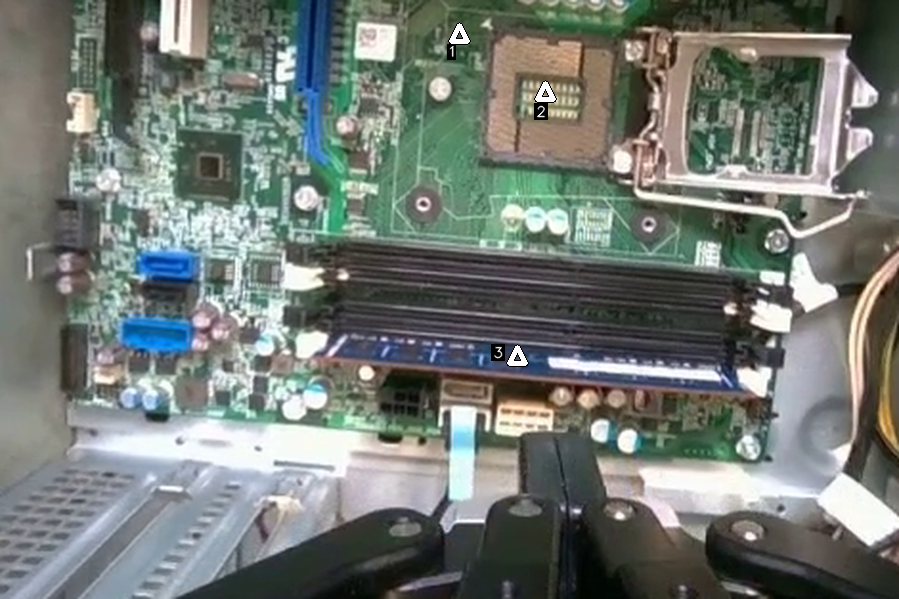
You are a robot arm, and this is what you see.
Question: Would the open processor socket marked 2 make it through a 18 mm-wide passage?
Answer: no

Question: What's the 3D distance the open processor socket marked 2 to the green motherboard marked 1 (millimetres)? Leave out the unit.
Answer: 33

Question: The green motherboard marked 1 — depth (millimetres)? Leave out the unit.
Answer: 245

